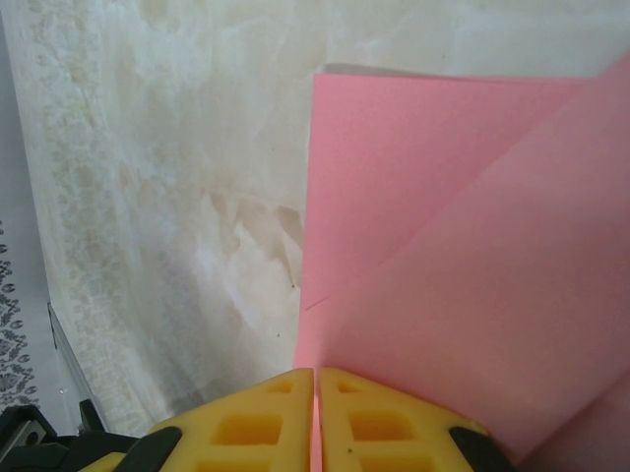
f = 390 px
To line up with the pink sheet at (x=467, y=245), the gripper must shift right.
The pink sheet at (x=467, y=245) appears at a camera distance of 6 cm.
